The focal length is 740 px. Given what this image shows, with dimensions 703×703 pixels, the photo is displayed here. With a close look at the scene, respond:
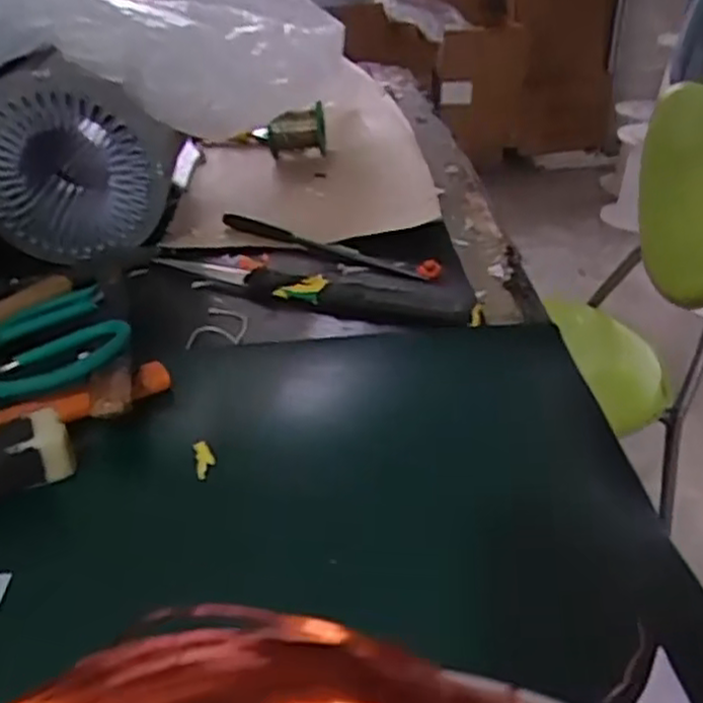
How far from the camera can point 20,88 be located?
554 millimetres

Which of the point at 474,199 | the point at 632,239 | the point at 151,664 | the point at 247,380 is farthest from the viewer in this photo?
the point at 632,239

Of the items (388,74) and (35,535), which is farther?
(388,74)

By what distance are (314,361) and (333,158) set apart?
0.410 m

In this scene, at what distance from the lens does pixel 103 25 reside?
1.662 feet

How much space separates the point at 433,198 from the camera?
71.8cm

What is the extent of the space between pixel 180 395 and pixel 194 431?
29mm

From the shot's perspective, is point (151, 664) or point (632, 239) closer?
point (151, 664)

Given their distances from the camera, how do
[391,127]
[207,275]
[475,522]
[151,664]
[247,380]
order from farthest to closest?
[391,127]
[207,275]
[247,380]
[475,522]
[151,664]

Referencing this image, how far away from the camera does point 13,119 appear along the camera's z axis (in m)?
0.568

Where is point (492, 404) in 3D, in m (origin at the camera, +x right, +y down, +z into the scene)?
(0.082, 0.031, 0.430)

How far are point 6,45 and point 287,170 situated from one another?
1.145 feet

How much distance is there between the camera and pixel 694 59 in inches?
73.64

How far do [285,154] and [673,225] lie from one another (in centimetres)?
54.5

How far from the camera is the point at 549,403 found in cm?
42.1

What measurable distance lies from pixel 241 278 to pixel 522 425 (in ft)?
0.864

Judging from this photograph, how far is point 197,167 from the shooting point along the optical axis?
33.04 inches

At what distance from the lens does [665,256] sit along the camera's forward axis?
1.028 m

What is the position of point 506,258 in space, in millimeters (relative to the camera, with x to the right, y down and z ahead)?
(126, -75, 603)

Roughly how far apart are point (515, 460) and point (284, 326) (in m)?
0.197

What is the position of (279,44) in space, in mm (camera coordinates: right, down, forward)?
(-69, -293, 707)

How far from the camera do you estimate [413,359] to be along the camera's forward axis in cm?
47.0

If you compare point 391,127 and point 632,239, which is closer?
point 391,127
